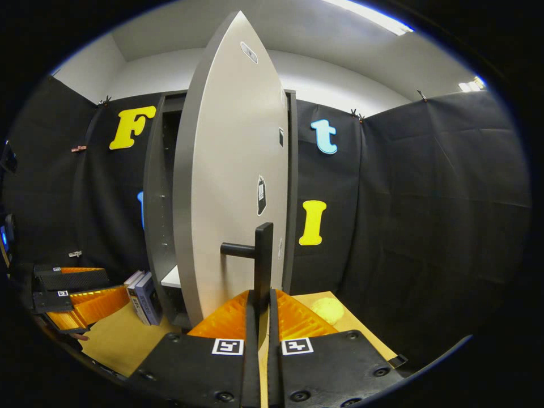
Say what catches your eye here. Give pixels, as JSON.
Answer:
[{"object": "wooden table", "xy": [124, 340]}, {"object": "door", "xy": [225, 187]}]

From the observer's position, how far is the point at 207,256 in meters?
0.11

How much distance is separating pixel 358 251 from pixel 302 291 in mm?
469

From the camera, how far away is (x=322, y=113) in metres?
0.98

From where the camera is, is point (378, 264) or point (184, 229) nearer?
point (184, 229)

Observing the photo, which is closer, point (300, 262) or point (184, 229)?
point (184, 229)

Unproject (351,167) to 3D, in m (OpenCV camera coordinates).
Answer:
(0.495, -0.259, 1.039)

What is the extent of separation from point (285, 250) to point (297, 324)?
33.6cm

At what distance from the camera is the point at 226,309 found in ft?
0.33

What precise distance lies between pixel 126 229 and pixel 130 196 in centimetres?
19.2

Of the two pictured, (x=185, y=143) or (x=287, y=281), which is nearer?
(x=185, y=143)

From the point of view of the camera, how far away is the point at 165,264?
44.9cm

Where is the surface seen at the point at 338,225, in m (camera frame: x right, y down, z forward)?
(0.406, 0.148, 1.044)

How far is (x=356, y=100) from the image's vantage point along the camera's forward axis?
1102 mm

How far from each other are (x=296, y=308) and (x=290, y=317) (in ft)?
0.04

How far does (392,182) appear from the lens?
86.0 cm

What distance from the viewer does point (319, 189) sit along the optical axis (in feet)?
3.27

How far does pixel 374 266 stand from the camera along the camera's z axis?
3.029 feet
